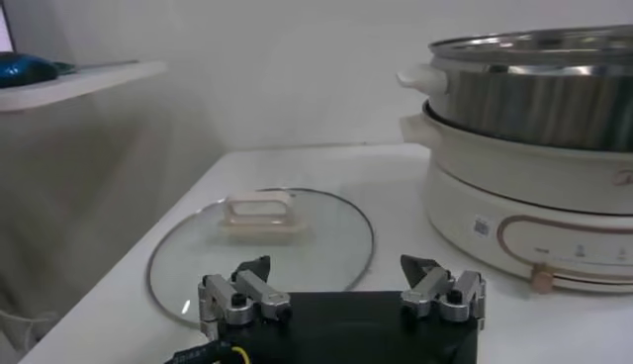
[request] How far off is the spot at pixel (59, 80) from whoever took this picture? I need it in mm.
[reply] Looks like 419 mm.
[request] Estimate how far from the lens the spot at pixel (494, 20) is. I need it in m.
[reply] The depth is 0.604 m.
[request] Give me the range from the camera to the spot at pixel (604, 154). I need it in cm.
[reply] It's 24.2 cm away.
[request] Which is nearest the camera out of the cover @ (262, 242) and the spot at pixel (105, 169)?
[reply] That's the cover @ (262, 242).
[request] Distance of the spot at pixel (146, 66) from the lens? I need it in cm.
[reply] Around 56.6 cm.
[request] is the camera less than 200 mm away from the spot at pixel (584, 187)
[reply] Nope.
